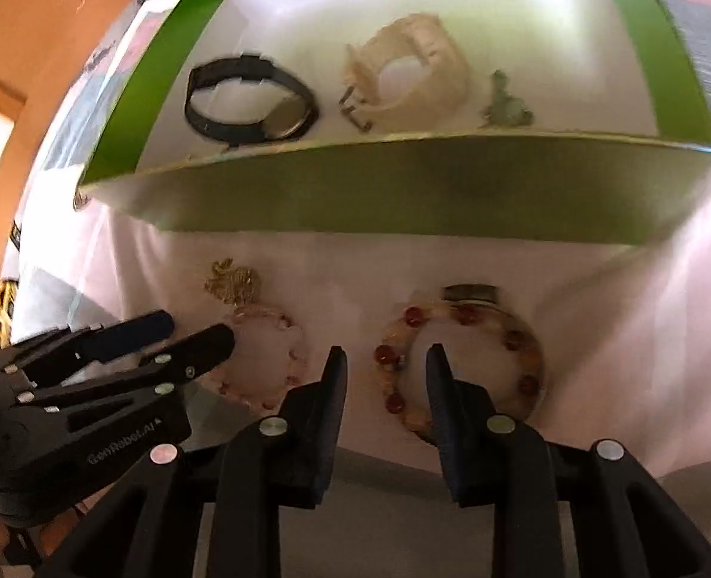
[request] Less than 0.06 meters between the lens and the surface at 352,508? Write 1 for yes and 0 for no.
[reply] 0
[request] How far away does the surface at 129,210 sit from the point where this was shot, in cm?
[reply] I'd say 19.0 centimeters.
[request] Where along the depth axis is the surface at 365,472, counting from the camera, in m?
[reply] About 0.142 meters from the camera.
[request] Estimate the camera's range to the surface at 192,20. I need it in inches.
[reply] Estimated at 8.1 inches.
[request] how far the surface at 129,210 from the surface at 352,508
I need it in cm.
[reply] 20.1 centimeters
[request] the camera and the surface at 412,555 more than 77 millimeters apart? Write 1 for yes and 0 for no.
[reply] 1
